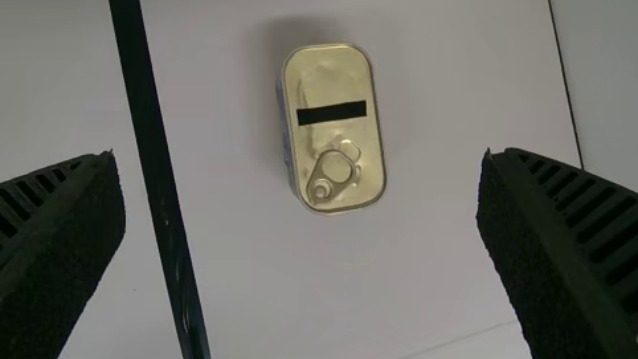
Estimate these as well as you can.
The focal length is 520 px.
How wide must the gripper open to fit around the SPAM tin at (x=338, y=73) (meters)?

0.058

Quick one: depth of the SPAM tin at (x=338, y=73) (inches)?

12.5

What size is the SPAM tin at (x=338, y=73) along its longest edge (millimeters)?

101

